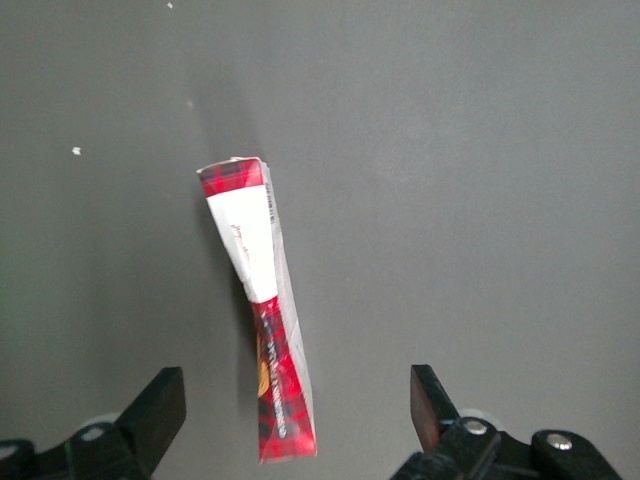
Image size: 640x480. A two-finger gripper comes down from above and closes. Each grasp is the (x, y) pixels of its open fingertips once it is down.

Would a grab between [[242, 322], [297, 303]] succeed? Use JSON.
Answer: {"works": true}

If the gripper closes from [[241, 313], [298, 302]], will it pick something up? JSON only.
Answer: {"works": true}

